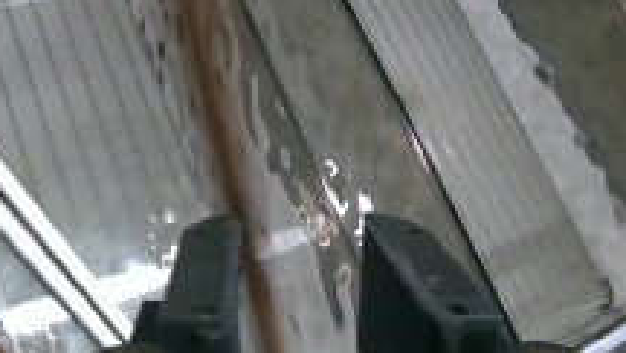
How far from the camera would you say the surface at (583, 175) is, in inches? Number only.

12.7

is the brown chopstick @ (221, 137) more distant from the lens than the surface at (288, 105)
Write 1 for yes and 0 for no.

1

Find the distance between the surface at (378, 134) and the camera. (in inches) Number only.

8.2

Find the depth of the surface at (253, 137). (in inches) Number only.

7.9

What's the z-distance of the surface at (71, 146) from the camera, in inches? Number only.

8.8

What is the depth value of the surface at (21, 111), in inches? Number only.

8.6

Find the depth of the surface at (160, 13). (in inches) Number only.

9.3

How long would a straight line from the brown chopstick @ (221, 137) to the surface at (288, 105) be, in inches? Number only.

1.6

